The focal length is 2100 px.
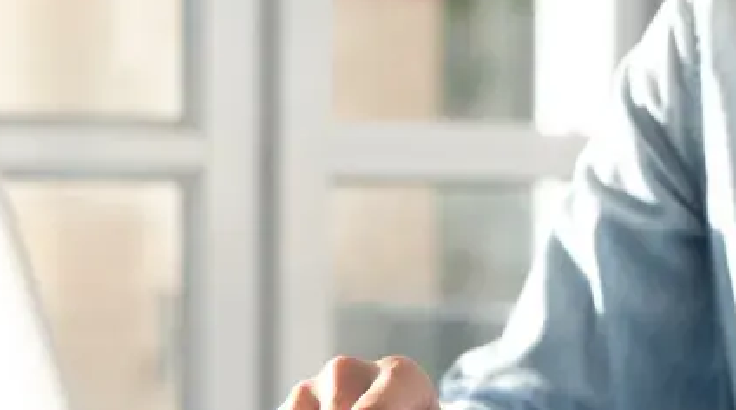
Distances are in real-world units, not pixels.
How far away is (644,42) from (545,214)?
998mm

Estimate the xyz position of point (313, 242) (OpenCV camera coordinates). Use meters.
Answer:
(-0.06, 0.04, 2.27)

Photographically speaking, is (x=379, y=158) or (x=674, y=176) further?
(x=379, y=158)

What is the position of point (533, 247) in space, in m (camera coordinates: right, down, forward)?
(0.20, 0.05, 2.53)

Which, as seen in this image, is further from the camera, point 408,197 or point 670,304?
point 408,197

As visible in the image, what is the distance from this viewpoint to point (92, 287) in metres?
2.26

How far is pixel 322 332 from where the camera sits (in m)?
2.28

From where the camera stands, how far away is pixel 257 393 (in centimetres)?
227

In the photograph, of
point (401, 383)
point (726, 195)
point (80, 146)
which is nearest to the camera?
point (401, 383)

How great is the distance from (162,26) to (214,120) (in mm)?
117

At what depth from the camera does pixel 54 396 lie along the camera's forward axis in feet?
2.15

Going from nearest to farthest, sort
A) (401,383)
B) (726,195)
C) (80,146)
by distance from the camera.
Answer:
(401,383)
(726,195)
(80,146)

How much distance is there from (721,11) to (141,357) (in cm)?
102

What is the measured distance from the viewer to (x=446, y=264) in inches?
97.6

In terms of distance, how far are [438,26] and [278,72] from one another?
29 centimetres

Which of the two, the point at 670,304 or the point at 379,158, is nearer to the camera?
the point at 670,304

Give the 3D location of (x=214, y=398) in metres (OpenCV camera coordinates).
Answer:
(-0.17, 0.21, 2.24)

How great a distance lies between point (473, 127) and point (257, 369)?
1.30 ft

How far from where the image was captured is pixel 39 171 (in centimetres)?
217

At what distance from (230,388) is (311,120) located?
0.30 meters

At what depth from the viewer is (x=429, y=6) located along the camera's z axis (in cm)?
246

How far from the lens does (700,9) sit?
146 centimetres

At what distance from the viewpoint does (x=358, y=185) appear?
236 cm
